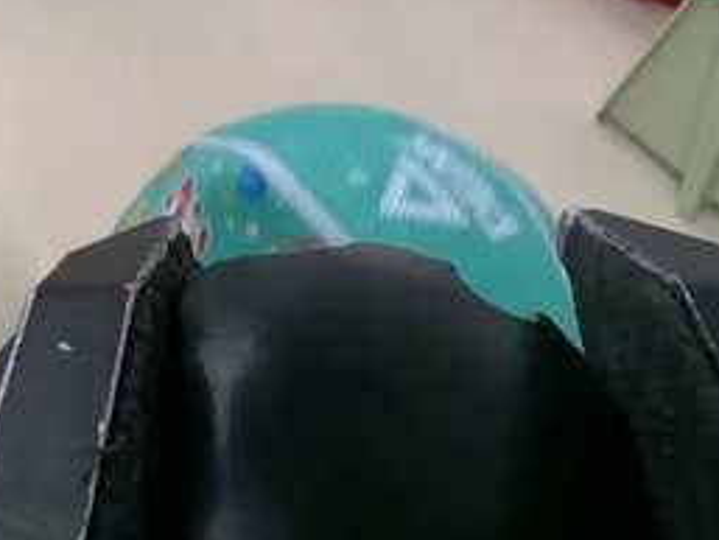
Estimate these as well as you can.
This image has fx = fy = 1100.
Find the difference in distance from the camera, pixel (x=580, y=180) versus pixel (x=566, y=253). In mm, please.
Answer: 504 millimeters.
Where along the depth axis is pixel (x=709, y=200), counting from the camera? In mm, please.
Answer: 585 millimeters.
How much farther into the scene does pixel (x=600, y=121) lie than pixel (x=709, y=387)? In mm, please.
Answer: 569 millimeters.
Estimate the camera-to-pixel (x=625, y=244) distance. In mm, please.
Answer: 84 millimeters.
